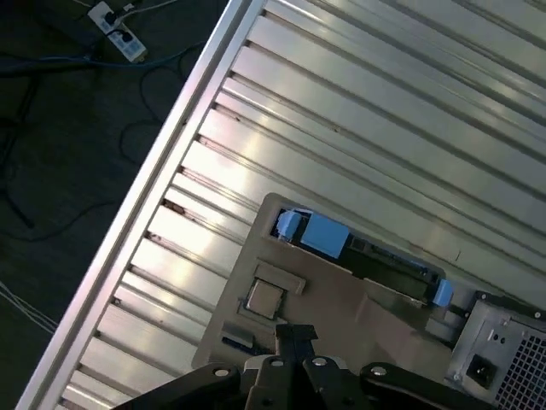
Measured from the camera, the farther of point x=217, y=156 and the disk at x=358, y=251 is point x=217, y=156.
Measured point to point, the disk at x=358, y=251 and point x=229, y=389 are 5.2 in apart.
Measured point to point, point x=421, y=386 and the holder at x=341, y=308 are 10.5 in apart.
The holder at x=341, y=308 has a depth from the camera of 14.3 in.
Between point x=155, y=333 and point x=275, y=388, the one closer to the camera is point x=275, y=388.
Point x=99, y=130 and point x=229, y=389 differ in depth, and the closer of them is point x=229, y=389.
